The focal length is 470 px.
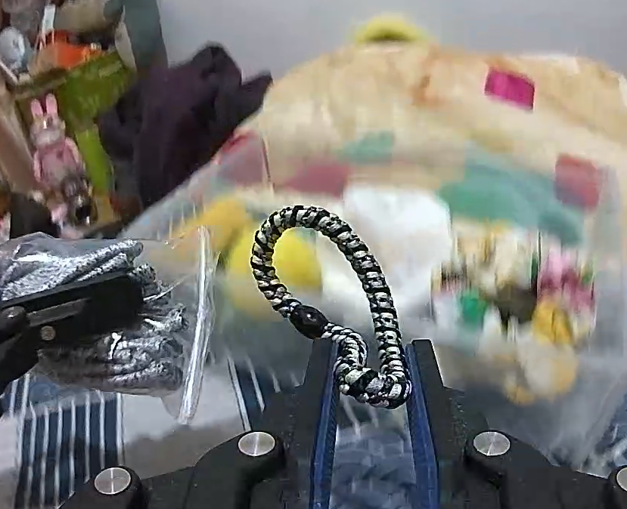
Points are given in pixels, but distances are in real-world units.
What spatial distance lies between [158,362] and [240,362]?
0.308ft

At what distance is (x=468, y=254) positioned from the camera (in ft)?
0.673

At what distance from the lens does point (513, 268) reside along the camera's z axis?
19.6 cm

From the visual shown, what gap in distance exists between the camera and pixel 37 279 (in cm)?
13.6

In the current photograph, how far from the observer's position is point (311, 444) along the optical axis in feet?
0.267

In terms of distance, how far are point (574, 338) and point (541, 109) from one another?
579 mm

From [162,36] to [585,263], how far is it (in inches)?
73.25

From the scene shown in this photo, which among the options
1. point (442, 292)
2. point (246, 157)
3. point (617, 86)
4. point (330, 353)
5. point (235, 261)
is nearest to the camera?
point (330, 353)

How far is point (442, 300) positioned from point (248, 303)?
0.282ft

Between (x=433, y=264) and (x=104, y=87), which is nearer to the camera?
(x=433, y=264)

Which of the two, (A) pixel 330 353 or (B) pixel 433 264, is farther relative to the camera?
(B) pixel 433 264

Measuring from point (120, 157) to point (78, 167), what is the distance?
20.9 cm

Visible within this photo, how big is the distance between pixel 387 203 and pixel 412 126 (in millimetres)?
440

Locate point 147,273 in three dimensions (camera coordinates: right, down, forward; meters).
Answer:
(-0.060, 0.007, 0.161)

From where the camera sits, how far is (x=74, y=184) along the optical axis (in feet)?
3.351

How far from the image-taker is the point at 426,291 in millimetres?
212

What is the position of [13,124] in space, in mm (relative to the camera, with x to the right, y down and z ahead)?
(-1194, -493, 1512)

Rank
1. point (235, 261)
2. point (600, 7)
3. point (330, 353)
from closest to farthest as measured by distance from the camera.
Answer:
point (330, 353) < point (235, 261) < point (600, 7)

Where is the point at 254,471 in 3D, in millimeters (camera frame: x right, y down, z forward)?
(-11, 36, 73)

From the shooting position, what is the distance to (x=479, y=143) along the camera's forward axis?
56.8 cm

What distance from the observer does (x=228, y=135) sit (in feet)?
2.557

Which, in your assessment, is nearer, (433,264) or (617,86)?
(433,264)

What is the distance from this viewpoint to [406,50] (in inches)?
30.62
